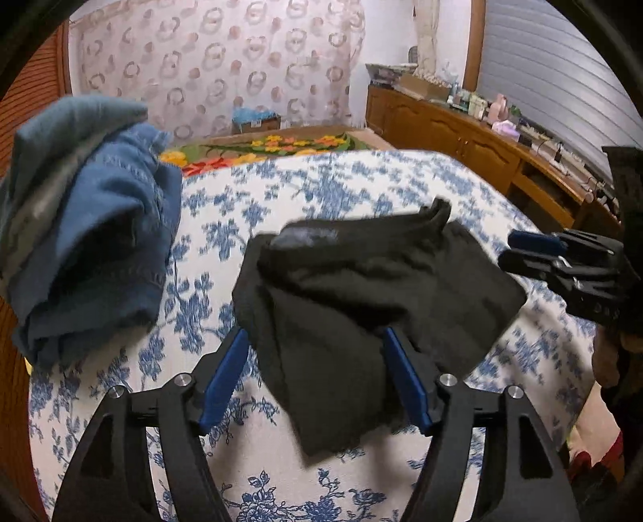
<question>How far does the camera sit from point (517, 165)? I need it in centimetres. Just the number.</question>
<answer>85</answer>
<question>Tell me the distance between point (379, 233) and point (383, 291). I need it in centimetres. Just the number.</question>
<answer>4</answer>
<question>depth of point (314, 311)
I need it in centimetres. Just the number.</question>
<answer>14</answer>
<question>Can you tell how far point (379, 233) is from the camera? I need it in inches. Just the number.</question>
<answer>6</answer>
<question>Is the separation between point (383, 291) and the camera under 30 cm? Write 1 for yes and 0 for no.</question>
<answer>1</answer>
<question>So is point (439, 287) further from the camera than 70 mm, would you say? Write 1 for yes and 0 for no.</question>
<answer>1</answer>
